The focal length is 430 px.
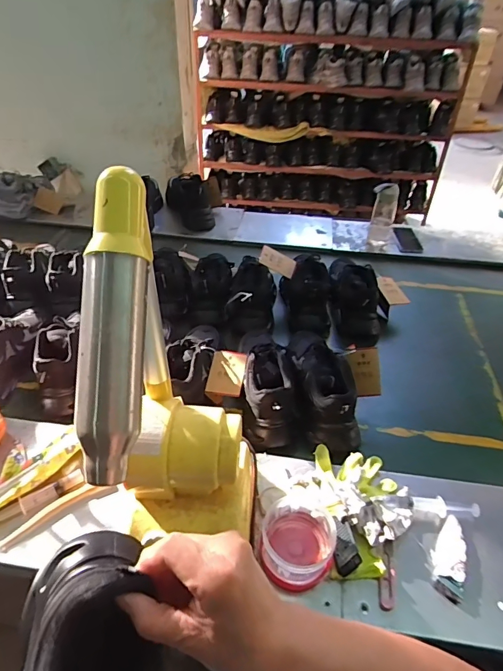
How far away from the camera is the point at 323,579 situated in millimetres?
597

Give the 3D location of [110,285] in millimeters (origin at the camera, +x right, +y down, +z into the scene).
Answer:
(-125, -45, 377)

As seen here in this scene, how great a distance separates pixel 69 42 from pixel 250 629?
1.956m

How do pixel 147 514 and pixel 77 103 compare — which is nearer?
pixel 147 514

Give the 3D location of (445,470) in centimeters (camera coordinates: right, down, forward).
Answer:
(36.2, 25.3, 79.6)

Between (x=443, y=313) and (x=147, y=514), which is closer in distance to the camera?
(x=147, y=514)

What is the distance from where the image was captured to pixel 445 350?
1.044 m

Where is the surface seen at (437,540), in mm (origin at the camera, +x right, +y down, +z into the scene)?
(276, 303, 631)

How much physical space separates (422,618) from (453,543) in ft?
0.391

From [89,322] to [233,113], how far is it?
2645 millimetres

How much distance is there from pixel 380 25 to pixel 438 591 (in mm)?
2702

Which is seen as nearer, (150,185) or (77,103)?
(150,185)

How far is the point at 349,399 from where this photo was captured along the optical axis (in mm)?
722

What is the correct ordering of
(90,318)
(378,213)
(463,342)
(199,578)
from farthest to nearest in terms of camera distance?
(378,213) → (463,342) → (90,318) → (199,578)

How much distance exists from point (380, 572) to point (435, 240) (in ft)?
3.826

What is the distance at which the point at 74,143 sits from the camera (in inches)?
69.15

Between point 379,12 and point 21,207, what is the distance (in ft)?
7.024

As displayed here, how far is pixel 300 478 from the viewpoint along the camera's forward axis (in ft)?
2.322

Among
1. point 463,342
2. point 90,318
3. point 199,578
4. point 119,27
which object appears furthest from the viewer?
point 119,27

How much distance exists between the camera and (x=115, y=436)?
368 mm

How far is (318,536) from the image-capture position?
0.628 m

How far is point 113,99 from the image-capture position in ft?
5.410

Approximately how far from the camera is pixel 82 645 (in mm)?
272
